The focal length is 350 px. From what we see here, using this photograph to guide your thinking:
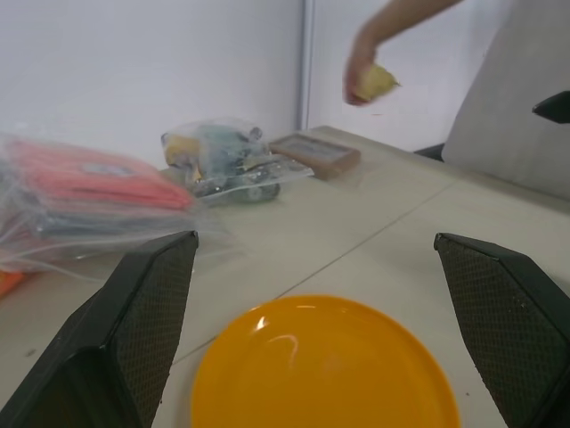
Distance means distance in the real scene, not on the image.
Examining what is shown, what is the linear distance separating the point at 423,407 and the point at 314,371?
8.9cm

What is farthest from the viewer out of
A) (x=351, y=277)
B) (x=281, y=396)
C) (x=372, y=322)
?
(x=351, y=277)

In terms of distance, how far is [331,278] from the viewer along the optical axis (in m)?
0.421

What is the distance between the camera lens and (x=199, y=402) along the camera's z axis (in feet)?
0.857

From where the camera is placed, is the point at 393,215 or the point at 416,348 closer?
the point at 416,348

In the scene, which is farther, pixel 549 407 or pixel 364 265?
pixel 364 265

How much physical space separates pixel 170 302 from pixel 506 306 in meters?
0.072

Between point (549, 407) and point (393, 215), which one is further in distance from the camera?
point (393, 215)

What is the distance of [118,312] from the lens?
0.061 metres

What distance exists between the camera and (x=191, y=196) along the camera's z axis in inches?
20.03

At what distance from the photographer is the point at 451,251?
0.094m

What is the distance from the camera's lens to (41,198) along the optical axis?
14.83 inches

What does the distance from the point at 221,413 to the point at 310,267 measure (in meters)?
0.211

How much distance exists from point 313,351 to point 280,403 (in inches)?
2.27

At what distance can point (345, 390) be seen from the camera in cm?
28.7

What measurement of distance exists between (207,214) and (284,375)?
0.887 ft

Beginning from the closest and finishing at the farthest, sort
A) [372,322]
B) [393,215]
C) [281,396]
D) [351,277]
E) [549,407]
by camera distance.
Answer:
[549,407], [281,396], [372,322], [351,277], [393,215]

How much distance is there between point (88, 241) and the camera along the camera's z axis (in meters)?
0.344

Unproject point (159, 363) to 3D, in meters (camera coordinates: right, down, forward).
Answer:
(-0.027, 0.031, 0.074)

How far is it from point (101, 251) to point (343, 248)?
0.290m

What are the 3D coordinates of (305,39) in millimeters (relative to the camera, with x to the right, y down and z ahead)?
(61, -558, 1123)

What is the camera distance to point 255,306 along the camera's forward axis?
0.378 meters

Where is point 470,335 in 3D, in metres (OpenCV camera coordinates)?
(0.044, 0.029, 0.084)
